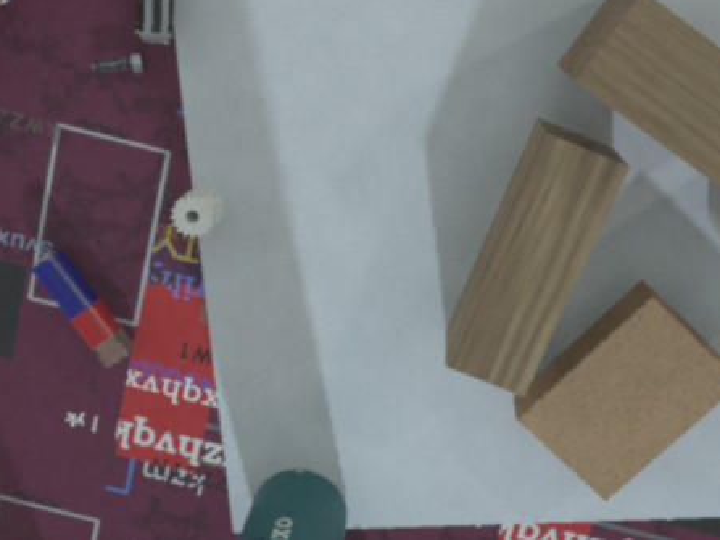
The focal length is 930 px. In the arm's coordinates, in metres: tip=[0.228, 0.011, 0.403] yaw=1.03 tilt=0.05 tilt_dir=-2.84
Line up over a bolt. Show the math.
Bolt: pixel (123, 63)
Going straight down, the gripper lands at: (425, 106)
Offset right in the image ≈ -0.150 m
Offset up in the image ≈ 0.022 m
Image right, in the arm's axes = (cos(yaw), sin(yaw)) = (cos(1.03), sin(1.03)) = (0.515, 0.857)
Image up, in the arm's axes = (-sin(yaw), cos(yaw)) = (-0.857, 0.515)
Move = offset right * image right + offset up * image up = -0.150 * (0.515, 0.857) + 0.022 * (-0.857, 0.515) = (-0.096, -0.117) m
Goal = tip + move = (0.228, 0.011) + (-0.096, -0.117) = (0.132, -0.106) m
Length of the move = sqrt((-0.096)^2 + (-0.117)^2) = 0.151 m
Lined up before the move (within 0.02 m)? 0.151 >= 0.02, so no
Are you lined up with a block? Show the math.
Block: pixel (532, 257)
Going straight down, the gripper lands at: (425, 106)
Offset right in the image ≈ 0.051 m
Offset up in the image ≈ -0.064 m
Image right, in the arm's axes = (cos(yaw), sin(yaw)) = (cos(1.03), sin(1.03)) = (0.515, 0.857)
Image up, in the arm's axes = (-sin(yaw), cos(yaw)) = (-0.857, 0.515)
Move = offset right * image right + offset up * image up = 0.051 * (0.515, 0.857) + (-0.064) * (-0.857, 0.515) = (0.081, 0.011) m
Goal = tip + move = (0.228, 0.011) + (0.081, 0.011) = (0.309, 0.022) m
Length of the move = sqrt(0.081^2 + 0.011^2) = 0.082 m
Lined up (within 0.02 m)? 0.082 >= 0.02, so no
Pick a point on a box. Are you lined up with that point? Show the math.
Box: pixel (625, 390)
Going straight down, the gripper lands at: (425, 106)
Offset right in the image ≈ 0.101 m
Offset up in the image ≈ -0.140 m
Image right, in the arm's axes = (cos(yaw), sin(yaw)) = (cos(1.03), sin(1.03)) = (0.515, 0.857)
Image up, in the arm's axes = (-sin(yaw), cos(yaw)) = (-0.857, 0.515)
Move = offset right * image right + offset up * image up = 0.101 * (0.515, 0.857) + (-0.140) * (-0.857, 0.515) = (0.172, 0.014) m
Goal = tip + move = (0.228, 0.011) + (0.172, 0.014) = (0.400, 0.025) m
Length of the move = sqrt(0.172^2 + 0.014^2) = 0.173 m
Lined up (within 0.02 m)? 0.173 >= 0.02, so no
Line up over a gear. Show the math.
Gear: pixel (197, 211)
Going straight down, the gripper lands at: (425, 106)
Offset right in the image ≈ -0.113 m
Offset up in the image ≈ -0.050 m
Image right, in the arm's axes = (cos(yaw), sin(yaw)) = (cos(1.03), sin(1.03)) = (0.515, 0.857)
Image up, in the arm's axes = (-sin(yaw), cos(yaw)) = (-0.857, 0.515)
Move = offset right * image right + offset up * image up = -0.113 * (0.515, 0.857) + (-0.050) * (-0.857, 0.515) = (-0.015, -0.123) m
Goal = tip + move = (0.228, 0.011) + (-0.015, -0.123) = (0.213, -0.112) m
Length of the move = sqrt((-0.015)^2 + (-0.123)^2) = 0.124 m
Lined up before the move (within 0.02 m)? 0.124 >= 0.02, so no
